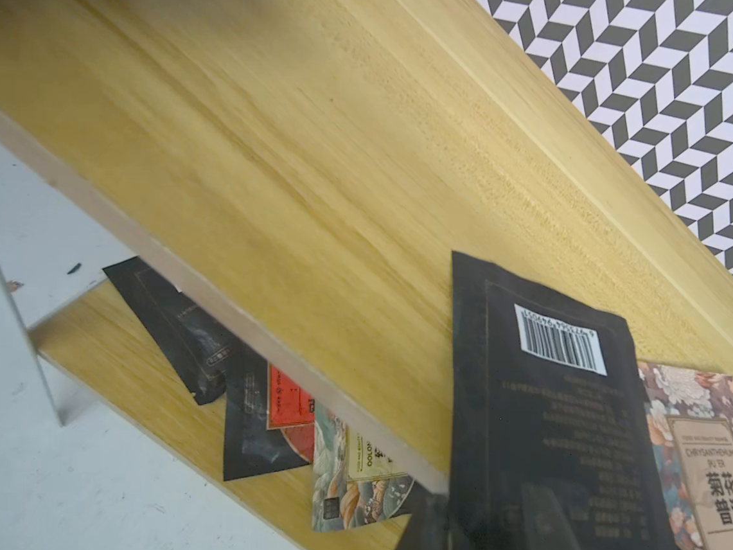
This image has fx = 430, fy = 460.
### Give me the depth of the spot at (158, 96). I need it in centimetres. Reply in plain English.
Around 11.3 centimeters.

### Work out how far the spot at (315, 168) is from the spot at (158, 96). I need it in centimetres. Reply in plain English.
Close to 3.9 centimeters.

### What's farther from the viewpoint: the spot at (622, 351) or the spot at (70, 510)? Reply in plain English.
The spot at (70, 510), I'd say.

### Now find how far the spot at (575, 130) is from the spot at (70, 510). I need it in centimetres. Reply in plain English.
About 41.0 centimeters.

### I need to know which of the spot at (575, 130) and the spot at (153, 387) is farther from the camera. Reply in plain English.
The farther one is the spot at (153, 387).

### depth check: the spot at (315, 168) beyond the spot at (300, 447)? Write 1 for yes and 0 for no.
0

